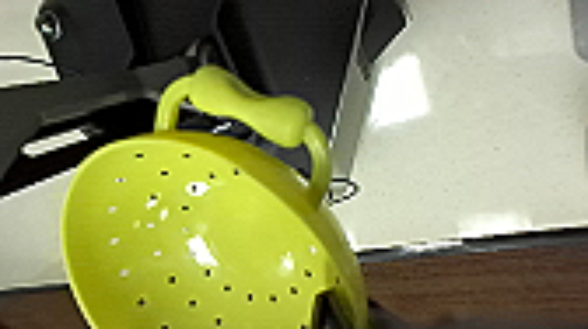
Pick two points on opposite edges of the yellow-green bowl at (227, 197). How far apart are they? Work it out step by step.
Physical size ≈ 11.4 cm
Opposite edges: (68, 197), (323, 197)
Apparent size = 323 - 68 = 255 px
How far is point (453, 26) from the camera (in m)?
0.649
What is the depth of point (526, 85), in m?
0.645
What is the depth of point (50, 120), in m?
0.267
